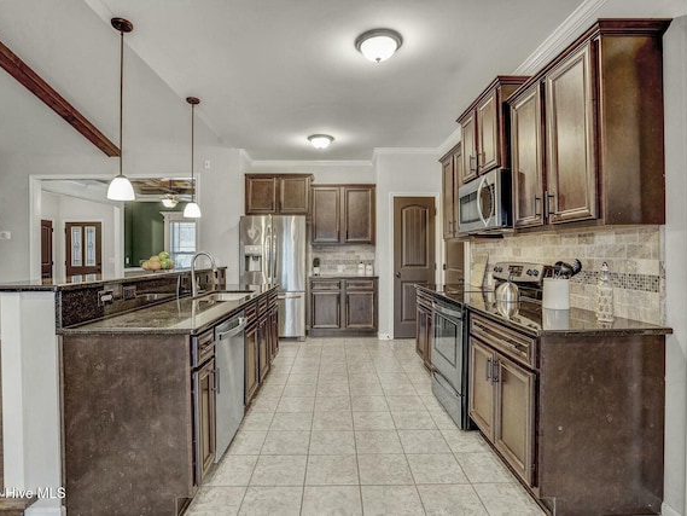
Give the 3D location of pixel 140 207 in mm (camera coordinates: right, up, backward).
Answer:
(-5058, 1264, -9586)

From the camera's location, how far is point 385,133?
481 centimetres

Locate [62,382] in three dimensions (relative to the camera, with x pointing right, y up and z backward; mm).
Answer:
(-1303, -576, -1780)

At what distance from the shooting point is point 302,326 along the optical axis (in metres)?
5.42

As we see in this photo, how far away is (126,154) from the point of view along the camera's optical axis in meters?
5.55

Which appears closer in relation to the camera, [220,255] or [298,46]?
[298,46]

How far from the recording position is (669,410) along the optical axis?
1.73 m

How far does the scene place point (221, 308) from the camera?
2.46 metres

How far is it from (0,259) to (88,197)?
107 inches

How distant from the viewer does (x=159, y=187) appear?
7.55 meters

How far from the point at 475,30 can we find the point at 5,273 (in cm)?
670

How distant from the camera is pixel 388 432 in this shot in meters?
2.66

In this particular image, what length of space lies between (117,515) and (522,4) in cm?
346

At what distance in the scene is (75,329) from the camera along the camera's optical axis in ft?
5.88

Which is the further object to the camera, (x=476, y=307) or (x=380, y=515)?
(x=476, y=307)

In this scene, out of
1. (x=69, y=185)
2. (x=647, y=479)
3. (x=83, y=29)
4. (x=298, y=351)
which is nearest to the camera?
(x=647, y=479)

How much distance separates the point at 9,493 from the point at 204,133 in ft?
13.7

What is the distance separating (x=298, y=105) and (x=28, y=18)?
2277 mm

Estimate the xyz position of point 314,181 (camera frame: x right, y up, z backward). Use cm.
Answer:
(-45, 119, -603)

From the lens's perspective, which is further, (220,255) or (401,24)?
(220,255)

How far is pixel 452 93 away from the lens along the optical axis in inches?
143

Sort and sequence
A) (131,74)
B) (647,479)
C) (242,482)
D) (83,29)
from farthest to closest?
(131,74) → (83,29) → (242,482) → (647,479)

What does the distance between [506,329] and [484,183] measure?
1.18 m
